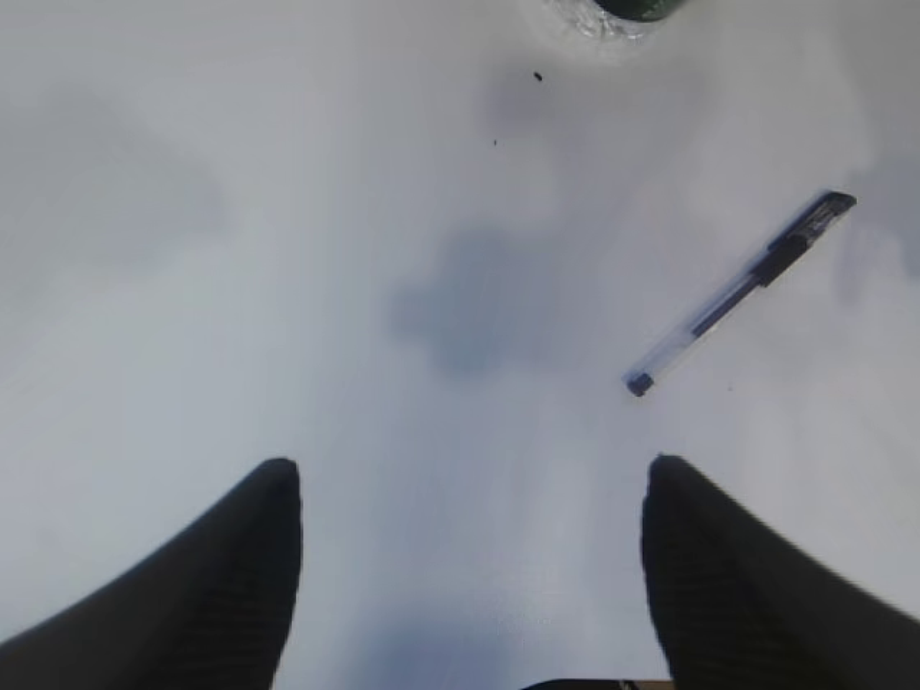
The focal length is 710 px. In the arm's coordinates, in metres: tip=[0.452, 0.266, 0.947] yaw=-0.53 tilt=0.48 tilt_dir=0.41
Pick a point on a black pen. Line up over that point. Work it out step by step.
Black pen: pixel (835, 204)
Going straight down, the gripper lands at: (339, 404)
Error right in the picture ≈ 0.239 m
Error up in the picture ≈ 0.095 m
Picture right, in the arm's axes = (cos(yaw), sin(yaw)) = (cos(-0.53), sin(-0.53)) = (0.863, -0.506)
Picture up, in the arm's axes = (-sin(yaw), cos(yaw)) = (0.506, 0.863)
Move = error right × picture right + error up × picture up = 0.239 × (0.863, -0.506) + 0.095 × (0.506, 0.863) = (0.254, -0.039) m
Goal = tip + move = (0.452, 0.266) + (0.254, -0.039) = (0.706, 0.227) m
Length of the move = √(0.254² + (-0.039)²) = 0.257 m
Already lined up (within 0.02 m)? 0.257 ≥ 0.02, so no
